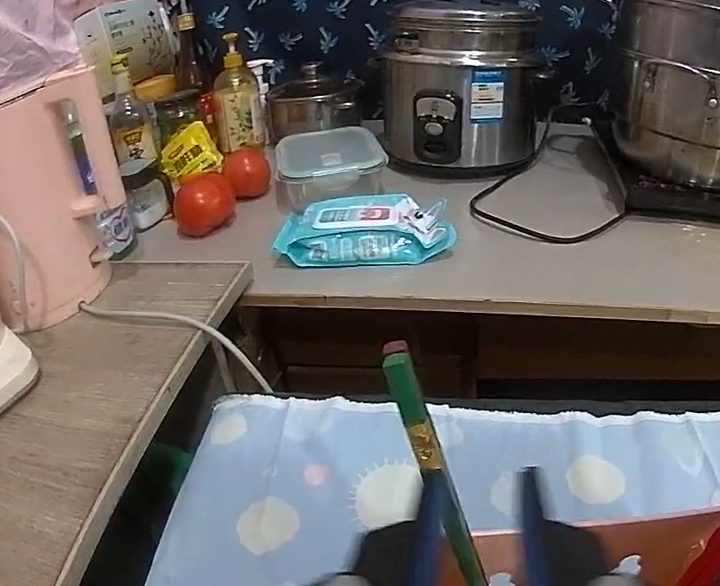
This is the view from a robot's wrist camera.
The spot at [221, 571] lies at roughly 0.33 meters from the camera.
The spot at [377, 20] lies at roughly 0.98 meters from the camera.
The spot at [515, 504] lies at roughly 0.35 meters from the camera.
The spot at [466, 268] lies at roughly 0.59 meters from the camera.
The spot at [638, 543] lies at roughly 0.19 meters from the camera.
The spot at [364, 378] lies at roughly 0.76 meters from the camera.
